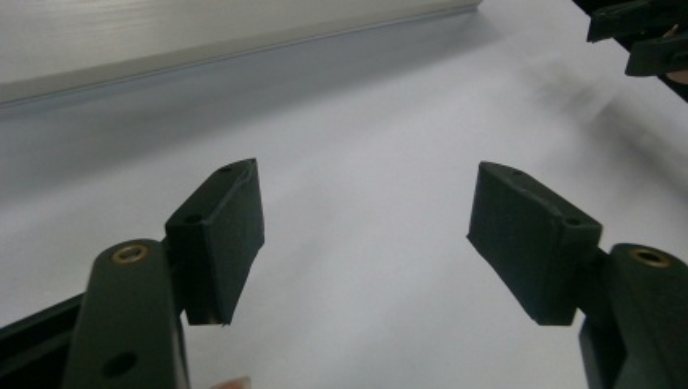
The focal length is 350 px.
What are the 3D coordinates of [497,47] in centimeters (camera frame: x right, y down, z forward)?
(14.6, -14.1, 33.5)

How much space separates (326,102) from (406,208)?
8.1 centimetres

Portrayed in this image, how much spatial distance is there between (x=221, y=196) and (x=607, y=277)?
3.32 inches

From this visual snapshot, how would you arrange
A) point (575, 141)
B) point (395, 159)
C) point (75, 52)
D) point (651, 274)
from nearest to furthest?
point (651, 274)
point (75, 52)
point (395, 159)
point (575, 141)

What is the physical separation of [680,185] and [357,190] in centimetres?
35.3

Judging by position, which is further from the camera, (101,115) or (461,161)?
(461,161)

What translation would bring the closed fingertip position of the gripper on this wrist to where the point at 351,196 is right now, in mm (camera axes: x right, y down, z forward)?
(-1, 6, 81)

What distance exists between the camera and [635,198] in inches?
11.70

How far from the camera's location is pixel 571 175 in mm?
277

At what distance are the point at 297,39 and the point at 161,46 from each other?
84 mm

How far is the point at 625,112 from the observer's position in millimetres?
374

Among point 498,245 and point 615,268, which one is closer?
point 615,268

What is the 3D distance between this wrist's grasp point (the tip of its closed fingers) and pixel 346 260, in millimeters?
72

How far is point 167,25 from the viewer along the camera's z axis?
18.1cm

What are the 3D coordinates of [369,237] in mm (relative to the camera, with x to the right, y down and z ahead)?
(13, 22, 181)

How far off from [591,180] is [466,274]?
0.565 ft

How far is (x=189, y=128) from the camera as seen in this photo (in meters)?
0.173

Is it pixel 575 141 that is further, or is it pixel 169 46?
pixel 575 141

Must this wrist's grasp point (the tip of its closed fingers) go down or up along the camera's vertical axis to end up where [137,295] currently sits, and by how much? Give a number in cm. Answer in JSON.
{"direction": "down", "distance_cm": 2.2}

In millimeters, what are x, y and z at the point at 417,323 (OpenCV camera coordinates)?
(35, 61, 167)

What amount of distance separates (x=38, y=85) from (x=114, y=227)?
0.068 metres

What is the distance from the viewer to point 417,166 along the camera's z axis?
21.9 centimetres

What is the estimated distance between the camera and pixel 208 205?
0.080 meters

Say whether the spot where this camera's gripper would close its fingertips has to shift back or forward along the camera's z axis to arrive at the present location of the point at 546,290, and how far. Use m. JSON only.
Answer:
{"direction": "back", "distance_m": 0.028}

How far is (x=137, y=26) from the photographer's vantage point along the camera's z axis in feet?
0.569

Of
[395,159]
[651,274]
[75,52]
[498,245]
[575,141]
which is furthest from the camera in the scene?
[575,141]

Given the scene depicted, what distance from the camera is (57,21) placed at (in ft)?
0.522
